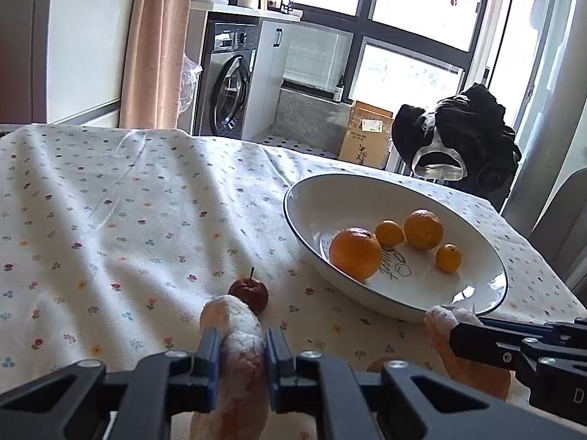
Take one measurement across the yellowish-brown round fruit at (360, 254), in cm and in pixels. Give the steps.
True size ≈ 4.2 cm
Opposite edges: (334, 237), (379, 267)
Size in the image = √((379 - 334)² + (267 - 237)²) = 54 px
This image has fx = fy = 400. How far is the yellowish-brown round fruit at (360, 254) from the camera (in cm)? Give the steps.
Depth = focal length × true size / size in the image = 400 × 4.2 / 54 = 31.1 cm
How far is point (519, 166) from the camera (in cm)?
113.9
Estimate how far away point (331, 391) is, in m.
0.082
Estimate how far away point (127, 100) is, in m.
1.141
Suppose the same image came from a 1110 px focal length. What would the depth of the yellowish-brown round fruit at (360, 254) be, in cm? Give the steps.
Depth = focal length × true size / size in the image = 1110 × 4.2 / 54 = 86.3 cm
